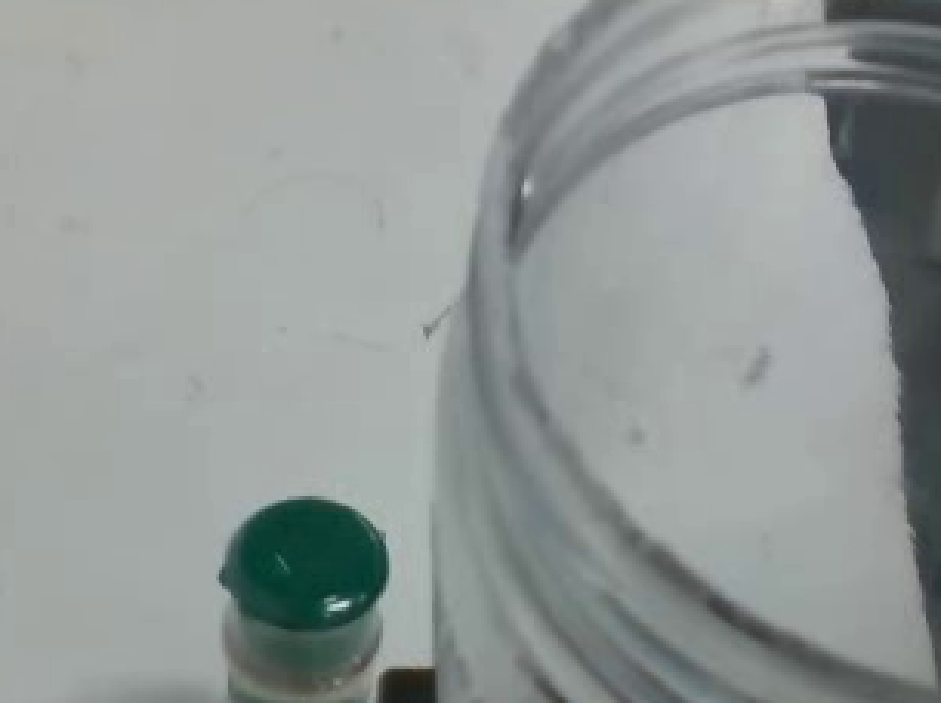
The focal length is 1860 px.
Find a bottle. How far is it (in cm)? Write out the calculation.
Location: (303, 571)
Edge pixels: (226, 655), (374, 655)
Size in pixels = 374 - 226 = 148 px
Physical size ≈ 3.4 cm
Depth = focal length · physical size / size in pixels = 1860 · 3.4 / 148 = 42.7 cm
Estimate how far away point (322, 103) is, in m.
0.664
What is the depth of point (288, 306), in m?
0.605
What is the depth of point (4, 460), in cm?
56.2
